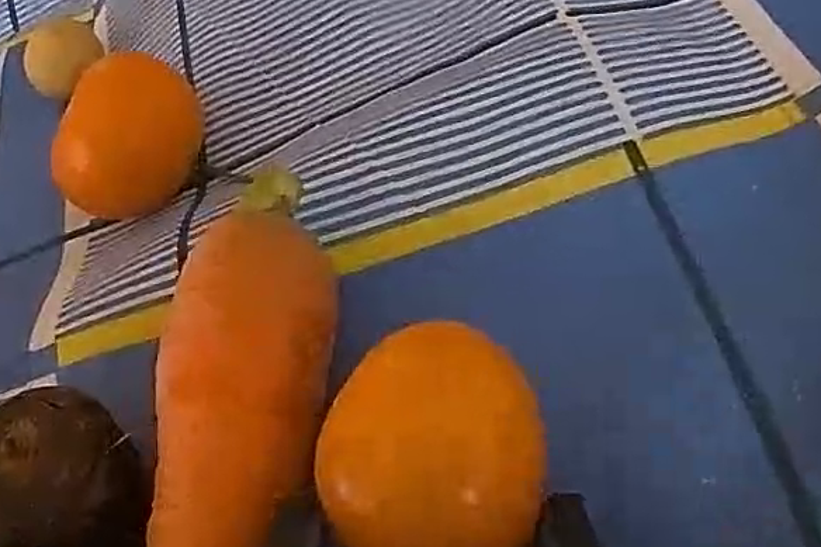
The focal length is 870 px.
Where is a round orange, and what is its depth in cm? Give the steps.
Location: (433, 440)
Edge pixels: (317, 457), (544, 457)
Size in pixels = 544 − 317 = 227 px
True size ≈ 3.1 cm
Depth = focal length × true size ÷ size in pixels = 870 × 3.1 ÷ 227 = 11.9 cm
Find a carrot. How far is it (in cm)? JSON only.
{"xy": [246, 346], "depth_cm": 13.6}
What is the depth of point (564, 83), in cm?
18.3
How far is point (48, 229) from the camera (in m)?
0.212
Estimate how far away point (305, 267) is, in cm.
14.9
